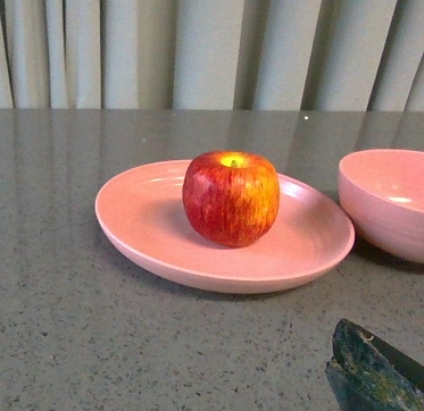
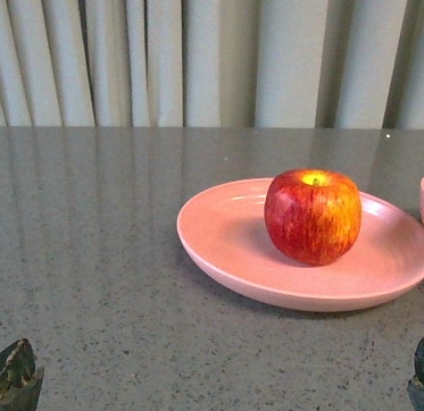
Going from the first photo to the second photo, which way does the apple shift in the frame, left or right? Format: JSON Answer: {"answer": "right"}
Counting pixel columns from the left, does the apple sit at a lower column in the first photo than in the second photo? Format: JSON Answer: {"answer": "yes"}
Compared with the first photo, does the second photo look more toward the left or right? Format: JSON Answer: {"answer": "left"}
